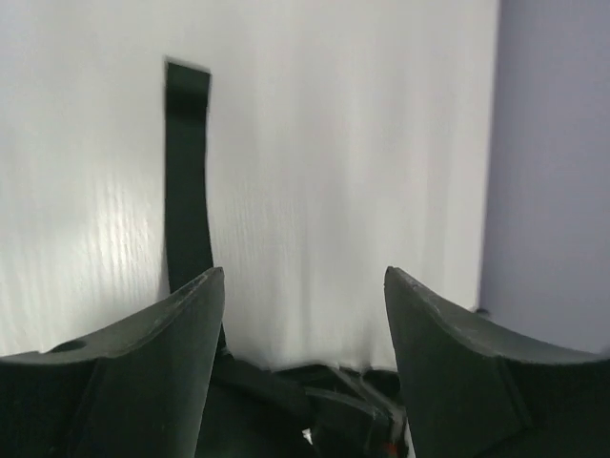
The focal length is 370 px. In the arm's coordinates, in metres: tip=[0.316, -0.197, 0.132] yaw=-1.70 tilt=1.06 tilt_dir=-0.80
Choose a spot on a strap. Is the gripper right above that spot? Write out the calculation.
Strap: at (186, 172)
Where the gripper would land: (154, 240)
Gap right in the picture ≈ 0.024 m
Gap up in the picture ≈ 0.042 m
Picture right, in the arm's axes = (cos(yaw), sin(yaw)) = (cos(-1.70), sin(-1.70)) = (-0.129, -0.992)
Picture up, in the arm's axes = (-sin(yaw), cos(yaw)) = (0.992, -0.129)
Move = gap right · picture right + gap up · picture up = 0.024 · (-0.129, -0.992) + 0.042 · (0.992, -0.129) = (0.039, -0.029) m
New position = tip + move = (0.316, -0.197) + (0.039, -0.029) = (0.355, -0.226) m
Length of the move = √(0.039² + (-0.029)²) = 0.049 m
Lined up (within 0.02 m)? 0.049 ≥ 0.02, so no
